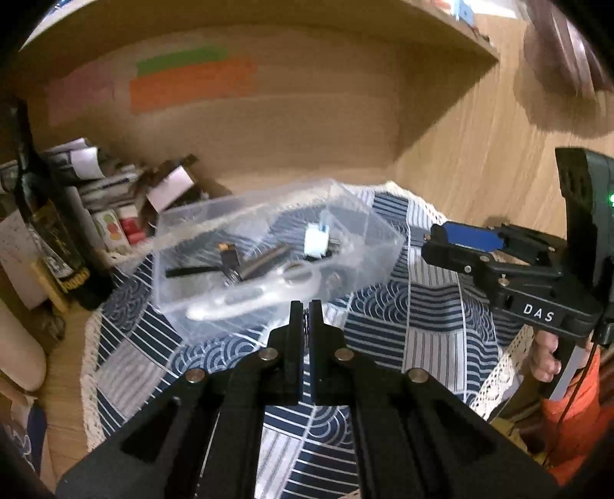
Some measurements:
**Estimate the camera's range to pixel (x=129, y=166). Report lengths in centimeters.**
Around 26 centimeters.

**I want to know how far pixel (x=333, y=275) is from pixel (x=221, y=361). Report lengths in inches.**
I'd say 6 inches.

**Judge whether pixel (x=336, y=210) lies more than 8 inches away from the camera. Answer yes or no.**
yes

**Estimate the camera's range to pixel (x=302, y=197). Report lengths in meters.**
About 0.36 meters.

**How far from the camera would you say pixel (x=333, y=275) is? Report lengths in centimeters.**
23 centimeters, roughly.

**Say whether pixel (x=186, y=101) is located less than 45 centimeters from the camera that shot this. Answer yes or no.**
yes

